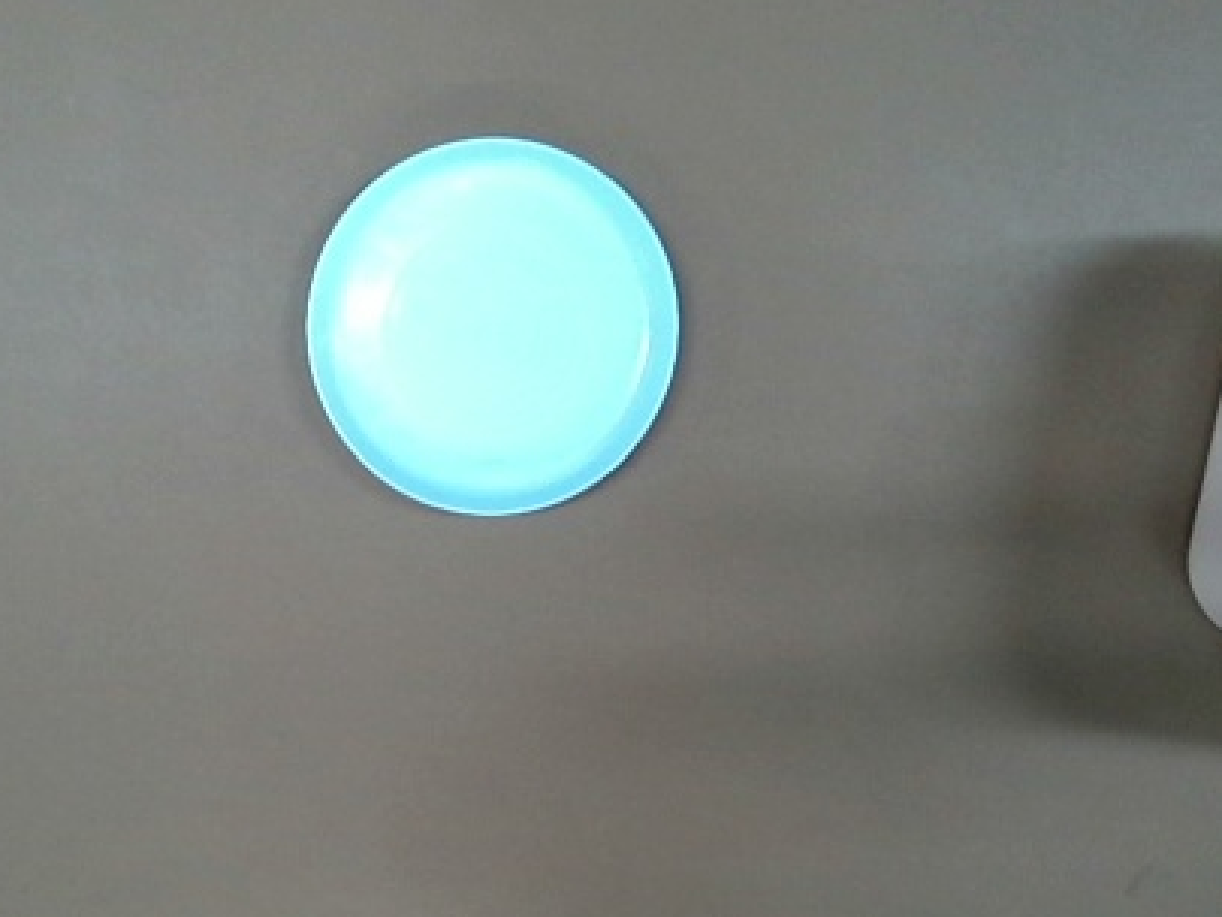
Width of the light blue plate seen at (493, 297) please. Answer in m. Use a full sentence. The light blue plate seen at (493, 297) has a width of 0.184 meters.
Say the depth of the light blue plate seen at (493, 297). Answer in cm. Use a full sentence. From where the picture was taken, the light blue plate seen at (493, 297) is about 59.2 centimeters away.
